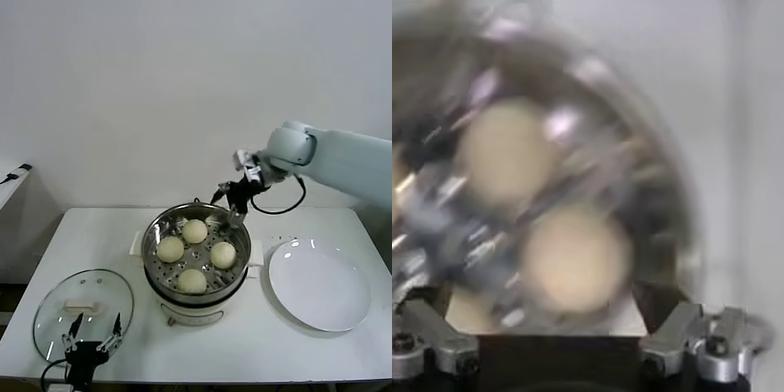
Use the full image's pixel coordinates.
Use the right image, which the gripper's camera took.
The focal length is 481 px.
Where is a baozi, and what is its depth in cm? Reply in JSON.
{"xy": [574, 258], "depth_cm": 32.3}
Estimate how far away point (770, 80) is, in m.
0.650
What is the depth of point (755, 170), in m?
0.620
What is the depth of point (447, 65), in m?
0.385
